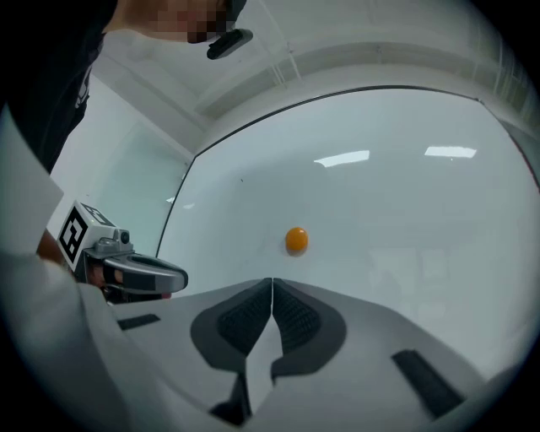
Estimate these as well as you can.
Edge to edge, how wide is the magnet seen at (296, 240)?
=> 2.8 cm, roughly.
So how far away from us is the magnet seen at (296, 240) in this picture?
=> Roughly 15.7 cm from the viewpoint.
